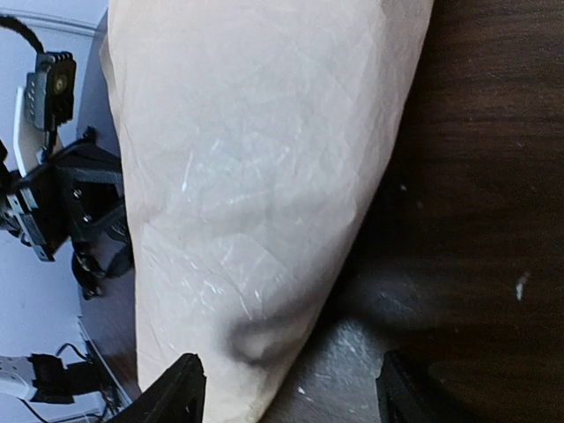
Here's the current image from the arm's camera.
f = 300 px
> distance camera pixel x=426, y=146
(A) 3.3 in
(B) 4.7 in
A
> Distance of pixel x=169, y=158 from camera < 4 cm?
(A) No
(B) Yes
A
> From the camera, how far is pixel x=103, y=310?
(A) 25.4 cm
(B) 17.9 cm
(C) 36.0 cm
C
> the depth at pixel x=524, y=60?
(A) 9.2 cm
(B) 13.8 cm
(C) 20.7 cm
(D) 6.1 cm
D
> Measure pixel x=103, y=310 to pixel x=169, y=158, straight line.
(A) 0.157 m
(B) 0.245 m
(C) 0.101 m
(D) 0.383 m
D
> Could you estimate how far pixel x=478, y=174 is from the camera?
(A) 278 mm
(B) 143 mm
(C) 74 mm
C
